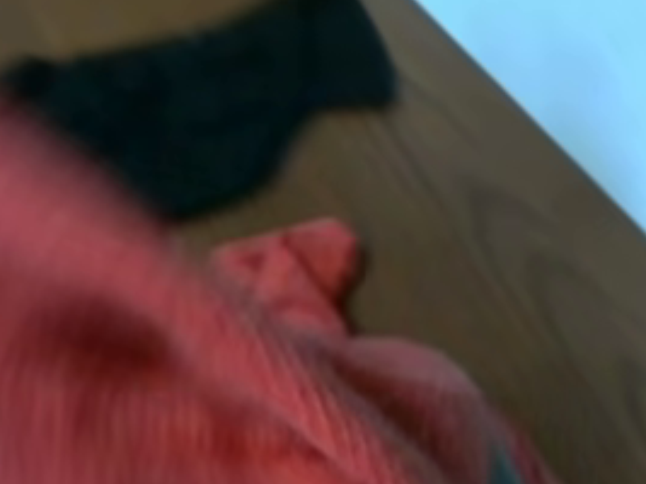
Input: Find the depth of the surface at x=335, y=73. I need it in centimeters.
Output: About 74.0 cm.
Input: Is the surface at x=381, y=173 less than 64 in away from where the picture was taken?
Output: Yes.
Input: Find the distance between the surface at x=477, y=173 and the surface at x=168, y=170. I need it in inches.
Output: About 10.2 in.
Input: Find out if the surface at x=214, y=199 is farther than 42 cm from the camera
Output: Yes.
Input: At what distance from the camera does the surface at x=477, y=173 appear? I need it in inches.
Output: About 26.6 in.
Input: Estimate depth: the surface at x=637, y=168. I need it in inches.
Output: About 24.3 in.
